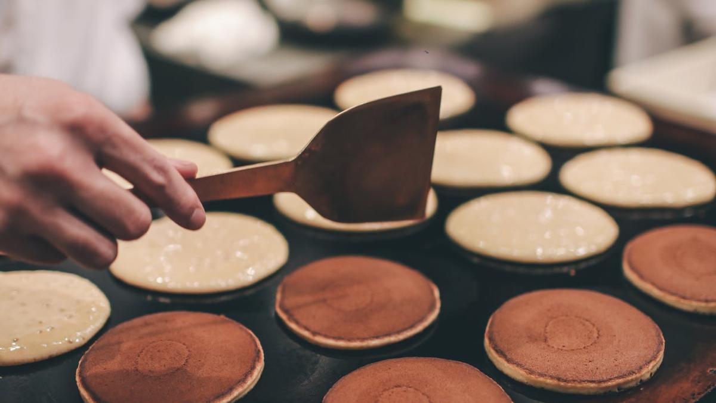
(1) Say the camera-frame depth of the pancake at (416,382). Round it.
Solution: Close to 53 cm.
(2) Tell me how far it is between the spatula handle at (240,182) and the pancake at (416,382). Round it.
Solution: Just about 13 cm.
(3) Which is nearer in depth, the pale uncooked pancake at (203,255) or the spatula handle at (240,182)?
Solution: The spatula handle is nearer.
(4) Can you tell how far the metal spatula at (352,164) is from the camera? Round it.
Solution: 55 cm from the camera.
